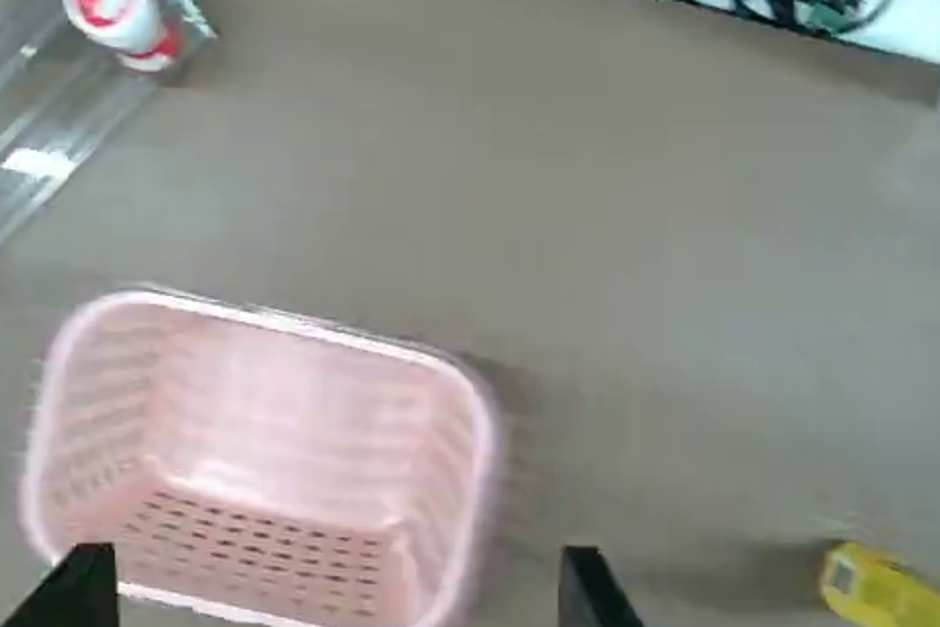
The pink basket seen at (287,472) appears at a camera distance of 64.4 cm.
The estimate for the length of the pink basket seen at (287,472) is 29.0 cm.
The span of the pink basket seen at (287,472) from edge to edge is 19.8 cm.
